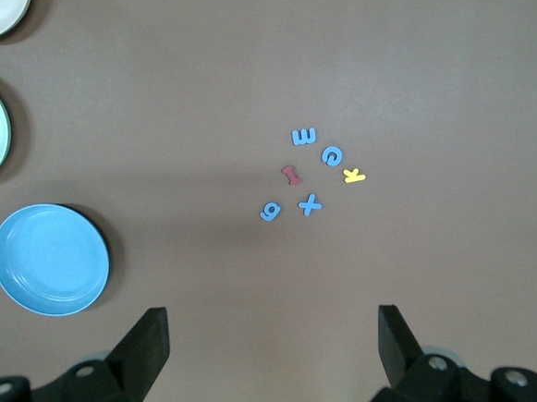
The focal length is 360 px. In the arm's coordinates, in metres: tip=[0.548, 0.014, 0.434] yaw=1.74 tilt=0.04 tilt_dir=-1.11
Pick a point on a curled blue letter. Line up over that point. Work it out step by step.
Curled blue letter: pixel (272, 208)
Spot straight below the gripper: (299, 184)
Error right in the picture ≈ -0.046 m
Error up in the picture ≈ -0.040 m
Picture right, in the arm's axes = (cos(yaw), sin(yaw)) = (cos(1.74), sin(1.74)) = (-0.168, 0.986)
Picture up, in the arm's axes = (-sin(yaw), cos(yaw)) = (-0.986, -0.168)
Move = error right × picture right + error up × picture up = -0.046 × (-0.168, 0.986) + (-0.040) × (-0.986, -0.168) = (0.047, -0.039) m
New position = tip + move = (0.548, 0.014) + (0.047, -0.039) = (0.595, -0.025) m
Length of the move = √(0.047² + (-0.039)²) = 0.061 m
Already lined up (within 0.02 m)? 0.061 ≥ 0.02, so no
